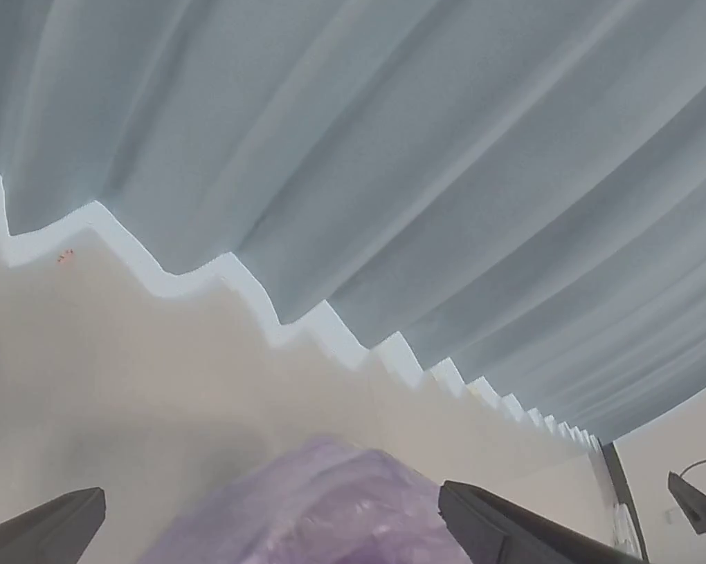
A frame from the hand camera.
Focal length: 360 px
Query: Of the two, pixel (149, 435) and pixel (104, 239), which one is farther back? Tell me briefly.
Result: Pixel (104, 239), I'd say.
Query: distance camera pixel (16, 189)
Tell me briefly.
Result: Roughly 25.6cm.
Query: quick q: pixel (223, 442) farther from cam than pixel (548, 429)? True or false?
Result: false
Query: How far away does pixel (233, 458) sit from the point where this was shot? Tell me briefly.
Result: Estimated at 37.1cm.
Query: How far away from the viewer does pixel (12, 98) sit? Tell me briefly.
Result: Estimated at 26.7cm.
